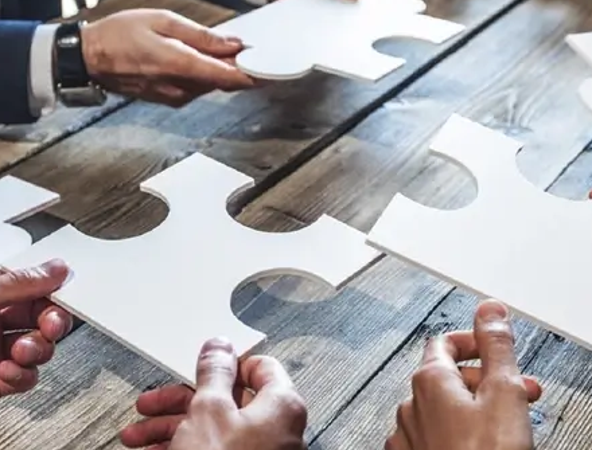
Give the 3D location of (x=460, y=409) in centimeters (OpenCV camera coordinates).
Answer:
(12, 13, 65)

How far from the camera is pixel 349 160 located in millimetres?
1059

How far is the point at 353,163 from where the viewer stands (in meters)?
1.05

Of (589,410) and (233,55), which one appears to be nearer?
(589,410)

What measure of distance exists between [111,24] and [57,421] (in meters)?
0.55

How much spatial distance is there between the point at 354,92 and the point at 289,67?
0.14 m

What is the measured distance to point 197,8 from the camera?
4.49ft

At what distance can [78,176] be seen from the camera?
1.02m

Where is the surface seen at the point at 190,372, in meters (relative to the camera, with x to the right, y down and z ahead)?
(-0.08, 0.11, 0.71)

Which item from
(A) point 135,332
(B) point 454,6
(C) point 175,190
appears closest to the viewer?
(A) point 135,332

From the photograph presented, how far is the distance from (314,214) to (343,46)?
27 centimetres

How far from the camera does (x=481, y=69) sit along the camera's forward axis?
125 cm

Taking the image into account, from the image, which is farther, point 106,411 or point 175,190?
point 175,190

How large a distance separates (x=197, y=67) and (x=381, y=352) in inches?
17.4

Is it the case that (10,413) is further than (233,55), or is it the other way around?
(233,55)

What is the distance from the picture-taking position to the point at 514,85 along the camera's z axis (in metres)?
1.21

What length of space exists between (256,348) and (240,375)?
55 millimetres

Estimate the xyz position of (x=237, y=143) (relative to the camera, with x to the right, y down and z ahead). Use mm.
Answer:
(-69, -96, 1089)

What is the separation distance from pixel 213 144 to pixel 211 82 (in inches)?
2.9

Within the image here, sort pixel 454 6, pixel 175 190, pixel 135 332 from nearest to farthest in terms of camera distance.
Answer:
pixel 135 332 → pixel 175 190 → pixel 454 6

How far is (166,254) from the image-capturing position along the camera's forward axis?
820mm

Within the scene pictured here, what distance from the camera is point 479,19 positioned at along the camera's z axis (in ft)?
4.47

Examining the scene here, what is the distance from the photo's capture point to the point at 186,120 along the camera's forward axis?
1131mm
